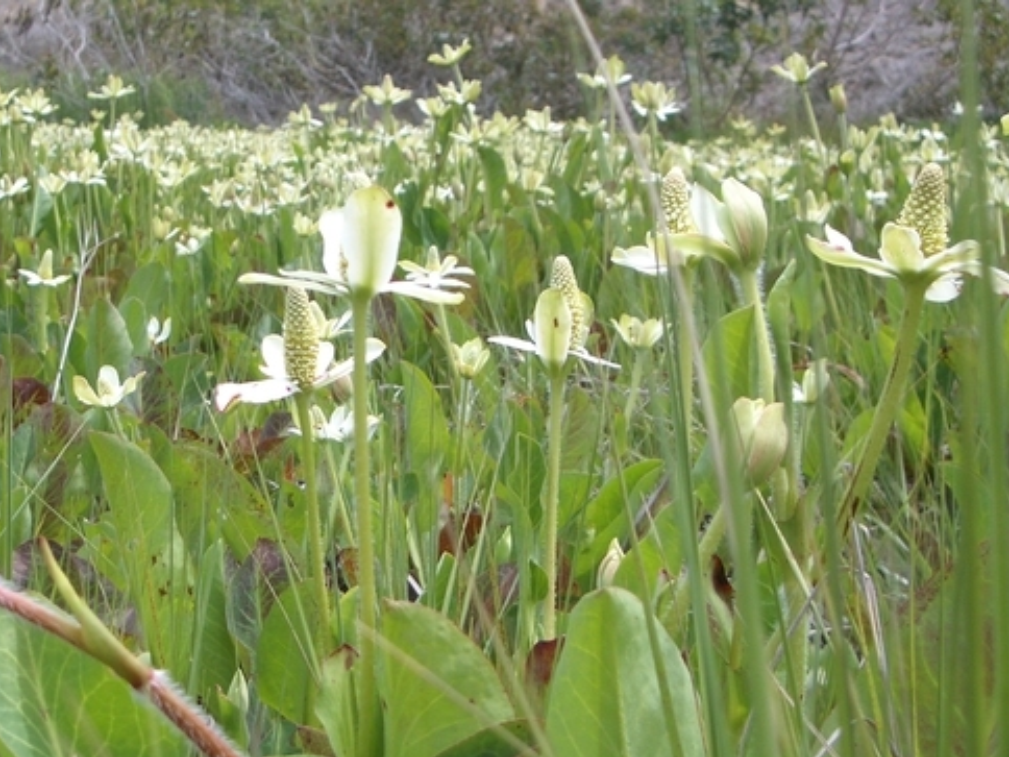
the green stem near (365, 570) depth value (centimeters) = 42.8
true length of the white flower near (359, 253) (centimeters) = 4.2
